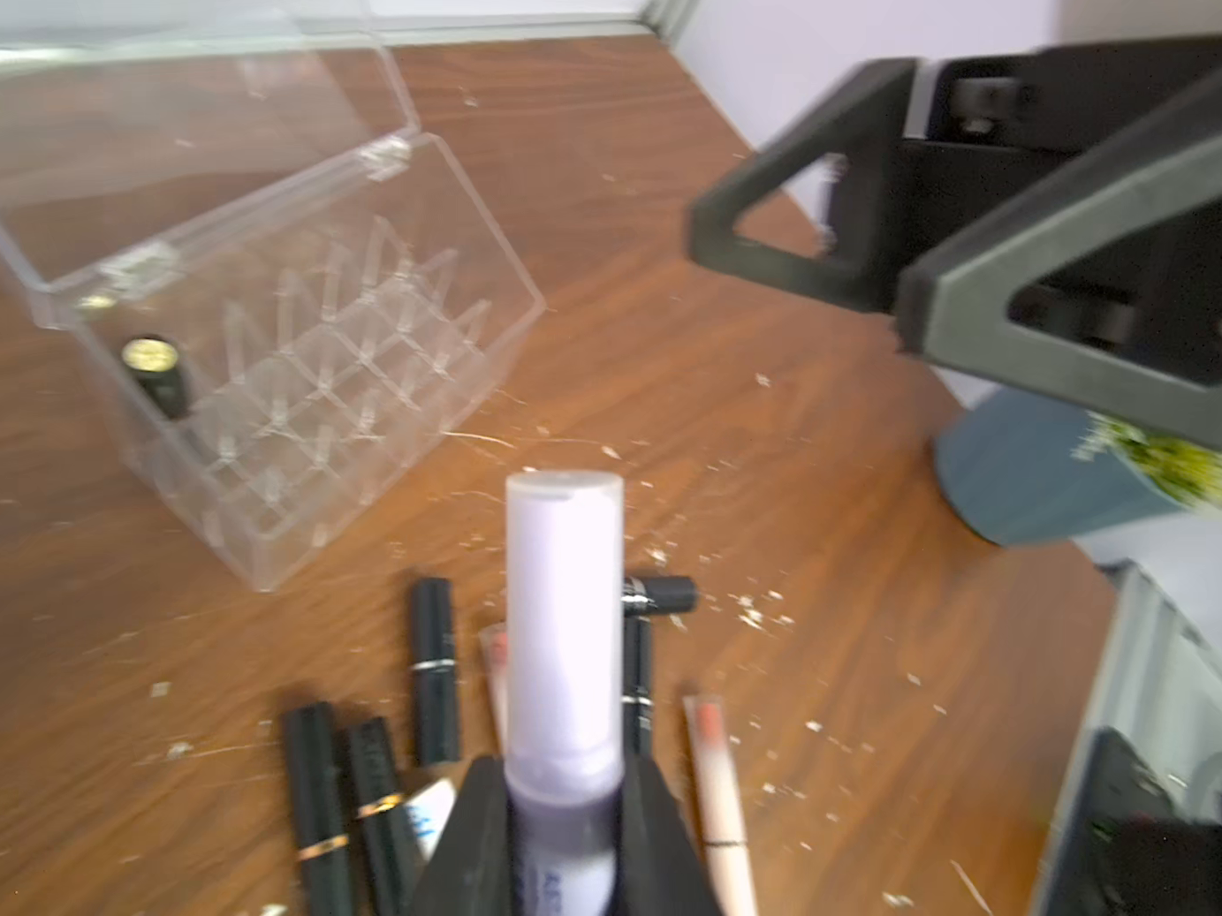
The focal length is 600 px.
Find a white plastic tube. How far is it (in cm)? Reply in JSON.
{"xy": [565, 763], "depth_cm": 8.1}
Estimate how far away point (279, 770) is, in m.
0.245
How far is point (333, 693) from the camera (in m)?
0.264
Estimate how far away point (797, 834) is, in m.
0.318
